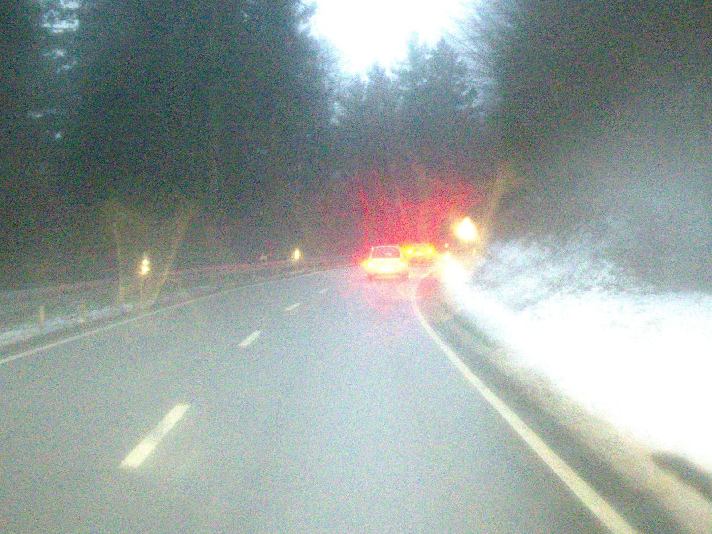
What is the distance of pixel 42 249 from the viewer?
141ft

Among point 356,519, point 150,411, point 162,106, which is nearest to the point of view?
point 356,519

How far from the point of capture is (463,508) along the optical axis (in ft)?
29.6

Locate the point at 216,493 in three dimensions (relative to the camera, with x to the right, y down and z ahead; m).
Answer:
(-0.86, 1.39, 9.39)

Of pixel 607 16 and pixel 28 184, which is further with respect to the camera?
pixel 28 184

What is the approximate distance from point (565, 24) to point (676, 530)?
3039 centimetres

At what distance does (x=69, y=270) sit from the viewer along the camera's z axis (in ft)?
143

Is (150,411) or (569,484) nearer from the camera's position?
(569,484)

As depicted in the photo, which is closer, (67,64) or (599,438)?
(599,438)

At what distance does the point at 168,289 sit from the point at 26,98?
6.15 meters

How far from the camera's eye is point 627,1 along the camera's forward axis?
3331 centimetres

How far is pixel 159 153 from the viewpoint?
60.5m

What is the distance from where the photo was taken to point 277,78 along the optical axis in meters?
60.5

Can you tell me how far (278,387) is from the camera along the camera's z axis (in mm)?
16378

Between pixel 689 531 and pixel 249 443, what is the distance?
4.30 metres

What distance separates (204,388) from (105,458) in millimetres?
5789

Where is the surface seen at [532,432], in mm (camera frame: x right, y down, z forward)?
(1453, 1351, 12578)

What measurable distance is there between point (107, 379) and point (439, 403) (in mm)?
4287

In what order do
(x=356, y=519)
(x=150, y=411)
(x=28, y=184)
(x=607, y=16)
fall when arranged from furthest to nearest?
(x=28, y=184)
(x=607, y=16)
(x=150, y=411)
(x=356, y=519)

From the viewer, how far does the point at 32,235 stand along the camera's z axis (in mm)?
43146

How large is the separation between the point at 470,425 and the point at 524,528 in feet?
16.1

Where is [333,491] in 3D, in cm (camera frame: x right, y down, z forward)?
(-13, 136, 930)

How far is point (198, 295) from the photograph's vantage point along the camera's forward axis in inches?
1518
